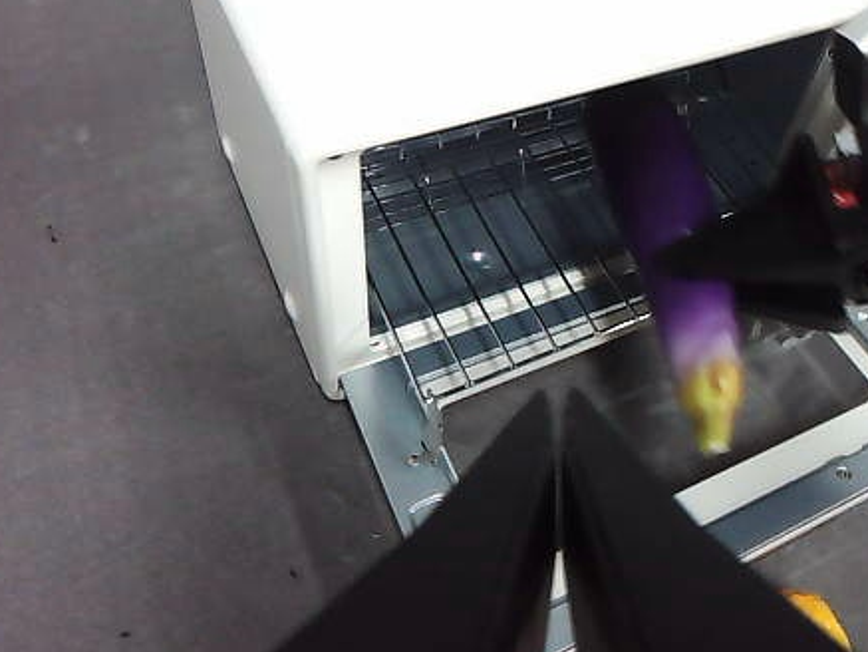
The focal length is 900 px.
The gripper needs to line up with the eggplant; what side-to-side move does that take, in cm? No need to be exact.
right by 4cm
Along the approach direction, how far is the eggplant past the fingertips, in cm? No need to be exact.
35cm
